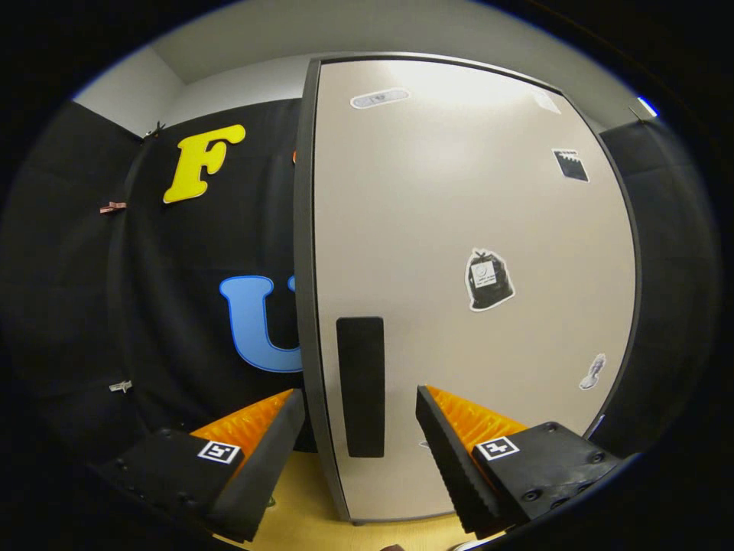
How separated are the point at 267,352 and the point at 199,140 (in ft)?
2.753

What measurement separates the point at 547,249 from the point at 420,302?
130 mm

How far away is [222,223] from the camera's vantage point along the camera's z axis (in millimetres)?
600

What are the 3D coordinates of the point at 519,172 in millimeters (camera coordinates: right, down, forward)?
(139, -109, 180)

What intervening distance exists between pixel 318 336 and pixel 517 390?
0.653 ft

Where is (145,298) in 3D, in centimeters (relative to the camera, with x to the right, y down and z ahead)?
(-66.1, 6.8, 52.9)

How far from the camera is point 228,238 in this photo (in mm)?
599

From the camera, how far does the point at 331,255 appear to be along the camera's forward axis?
19.8cm

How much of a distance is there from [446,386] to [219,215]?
702mm

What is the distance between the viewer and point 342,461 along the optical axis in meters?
0.203

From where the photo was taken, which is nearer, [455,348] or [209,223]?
[455,348]

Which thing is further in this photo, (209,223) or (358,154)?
(209,223)

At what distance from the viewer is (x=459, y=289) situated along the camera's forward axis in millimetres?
188

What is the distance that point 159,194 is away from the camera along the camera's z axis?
56.7cm

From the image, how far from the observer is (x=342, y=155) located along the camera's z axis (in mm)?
197

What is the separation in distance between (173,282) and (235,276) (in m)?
0.210

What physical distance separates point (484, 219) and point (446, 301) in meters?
0.083

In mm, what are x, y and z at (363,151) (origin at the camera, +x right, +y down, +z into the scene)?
(-2, -124, 195)

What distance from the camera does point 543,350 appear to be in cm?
18.2

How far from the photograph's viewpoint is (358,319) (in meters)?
0.194

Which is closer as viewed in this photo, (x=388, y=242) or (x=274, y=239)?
(x=388, y=242)
